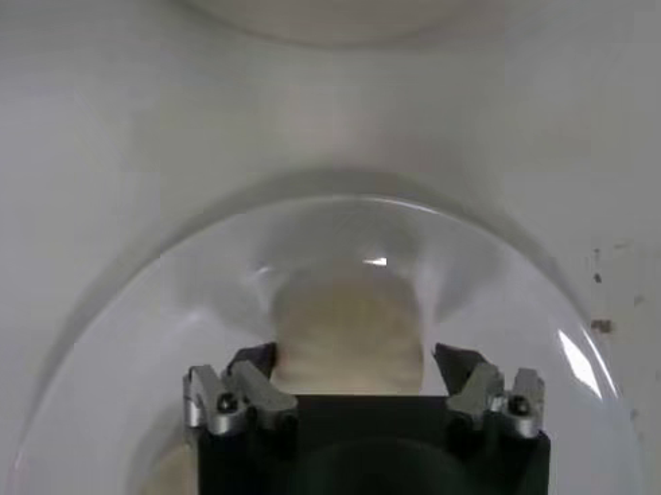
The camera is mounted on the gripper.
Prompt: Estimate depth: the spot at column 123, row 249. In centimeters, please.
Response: 23.8 cm from the camera.

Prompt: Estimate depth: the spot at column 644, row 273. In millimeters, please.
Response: The camera is 273 mm from the spot at column 644, row 273.

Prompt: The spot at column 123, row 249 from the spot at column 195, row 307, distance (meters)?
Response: roughly 0.052 m

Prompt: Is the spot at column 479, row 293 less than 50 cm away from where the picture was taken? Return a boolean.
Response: true

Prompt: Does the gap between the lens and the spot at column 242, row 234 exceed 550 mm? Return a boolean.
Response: false

